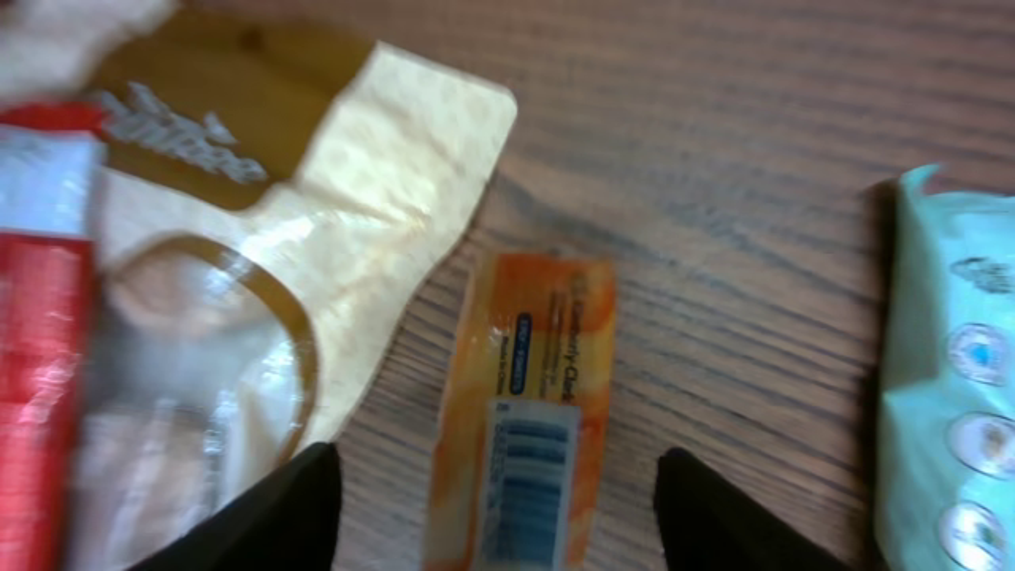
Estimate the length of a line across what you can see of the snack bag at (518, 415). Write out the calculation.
True size ≈ 2.8 cm
Edges: (443, 408), (604, 425)
Apparent size = √((604 − 443)² + (425 − 408)²) = 162 px
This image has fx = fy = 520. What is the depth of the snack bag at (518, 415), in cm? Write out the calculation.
Depth = focal length × true size / apparent size = 520 × 2.8 / 162 = 9.0 cm
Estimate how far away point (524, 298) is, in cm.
8.9
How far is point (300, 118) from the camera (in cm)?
13.3
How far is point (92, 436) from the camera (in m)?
0.128
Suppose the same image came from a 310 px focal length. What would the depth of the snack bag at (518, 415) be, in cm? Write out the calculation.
Depth = focal length × true size / apparent size = 310 × 2.8 / 162 = 5.4 cm
